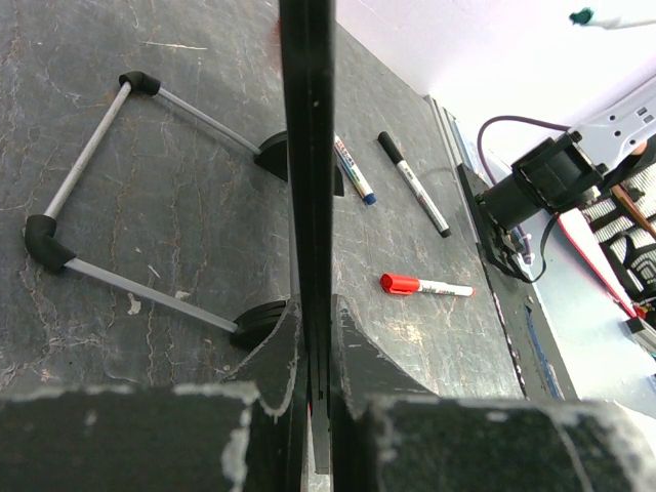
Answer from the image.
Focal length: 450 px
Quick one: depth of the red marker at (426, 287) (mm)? 380 mm, roughly.
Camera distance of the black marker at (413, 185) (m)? Roughly 0.496 m.
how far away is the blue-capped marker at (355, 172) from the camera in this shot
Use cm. The depth is 40.6 cm.
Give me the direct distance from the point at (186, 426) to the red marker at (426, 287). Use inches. Just about 14.3 in.
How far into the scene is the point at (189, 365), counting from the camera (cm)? That's 20.2 cm.
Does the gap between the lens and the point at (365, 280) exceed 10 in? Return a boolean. true
